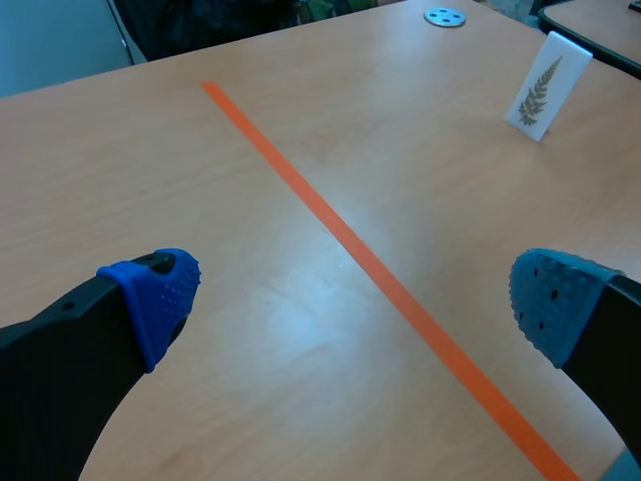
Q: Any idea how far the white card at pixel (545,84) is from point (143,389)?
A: That's roughly 52.2 centimetres.
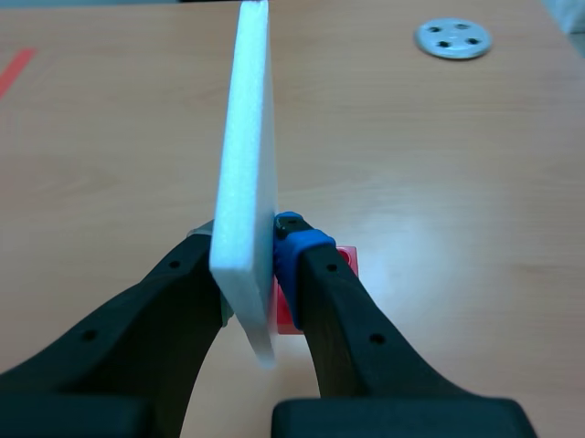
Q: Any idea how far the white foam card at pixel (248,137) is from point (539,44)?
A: That's roughly 43.8 centimetres.
